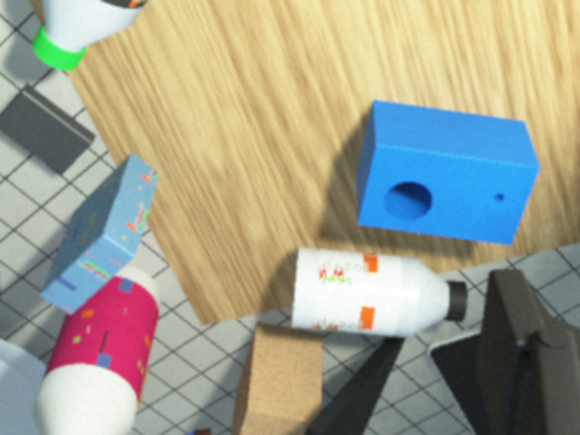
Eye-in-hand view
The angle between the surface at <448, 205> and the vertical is 90 deg.
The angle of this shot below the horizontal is 53 deg.
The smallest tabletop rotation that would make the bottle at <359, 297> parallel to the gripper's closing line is 5 deg.
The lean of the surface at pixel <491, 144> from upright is 0 deg.
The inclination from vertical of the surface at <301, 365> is 0 deg.
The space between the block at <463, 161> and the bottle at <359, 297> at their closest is 5.0 cm.
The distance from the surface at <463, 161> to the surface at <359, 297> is 13.1 cm.
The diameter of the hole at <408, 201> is 3.1 cm.
